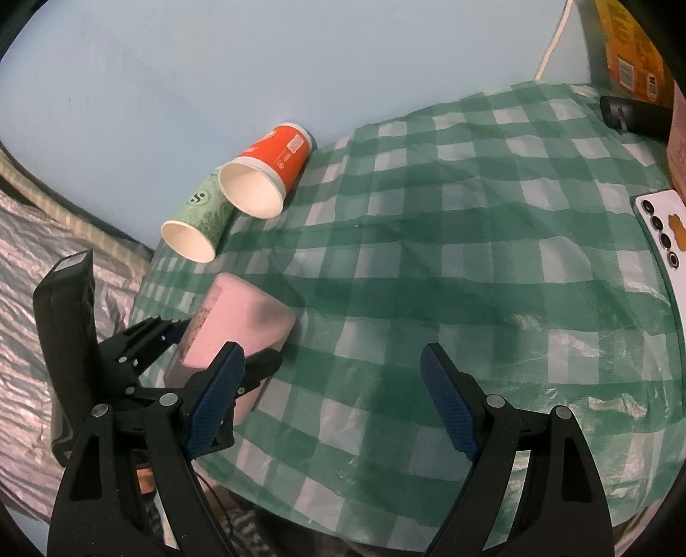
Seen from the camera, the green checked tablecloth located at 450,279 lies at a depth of 155 mm.
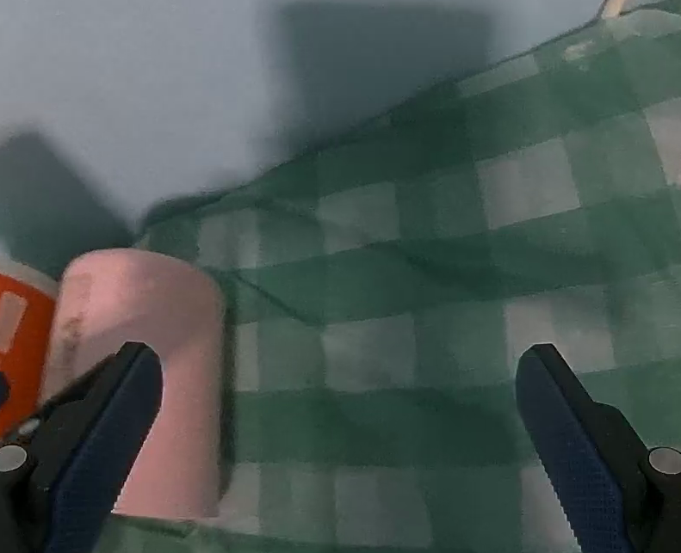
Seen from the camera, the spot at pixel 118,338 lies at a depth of 167 mm.
